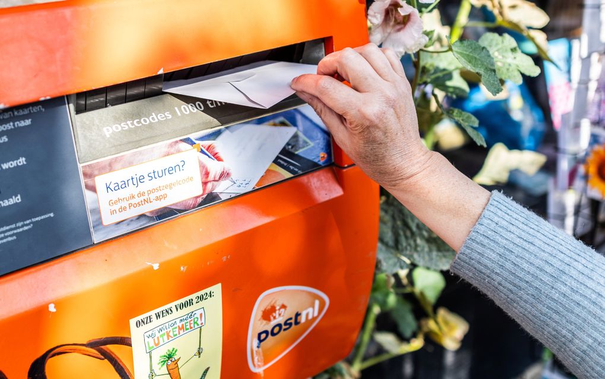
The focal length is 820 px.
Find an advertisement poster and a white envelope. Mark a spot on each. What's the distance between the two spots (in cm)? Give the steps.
Advertisement poster: at (201, 169), depth: about 86.1 cm
White envelope: at (245, 84), depth: about 87.5 cm
Offset in the image plane: about 10.2 cm
Depth offset = 87.5 - 86.1 = 1.4 cm
Total distance = sqrt(offset in the image plane^2 + depth offset^2) = sqrt(10.2^2 + 1.4^2) = 10.3 cm
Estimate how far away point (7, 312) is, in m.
0.767
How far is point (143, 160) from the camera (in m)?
0.823
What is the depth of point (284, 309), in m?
0.964
